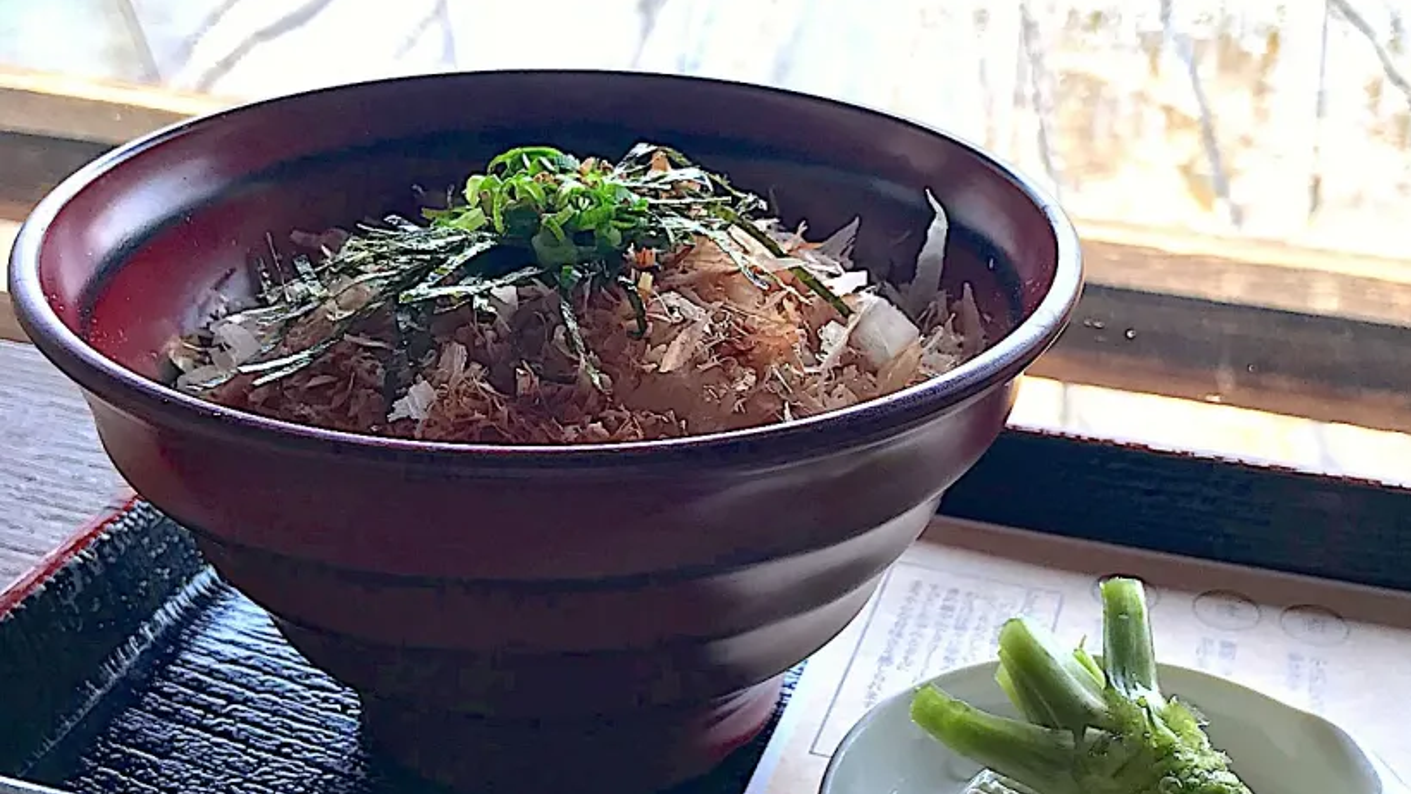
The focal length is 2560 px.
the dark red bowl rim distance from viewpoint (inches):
15
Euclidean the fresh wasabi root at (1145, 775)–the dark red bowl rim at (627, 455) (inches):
4
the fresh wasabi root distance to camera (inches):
17
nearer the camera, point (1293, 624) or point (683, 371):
point (683, 371)
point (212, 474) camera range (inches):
16
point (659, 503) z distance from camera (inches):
15
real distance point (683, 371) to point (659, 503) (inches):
2
